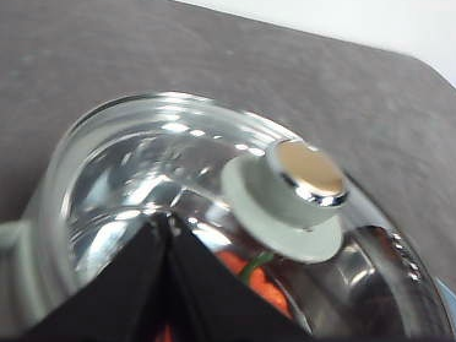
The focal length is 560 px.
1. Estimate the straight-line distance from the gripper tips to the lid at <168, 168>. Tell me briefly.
0.249 metres away.
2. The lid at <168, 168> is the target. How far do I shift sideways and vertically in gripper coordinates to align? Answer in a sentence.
Move 0.002 metres right and 0.093 metres down.
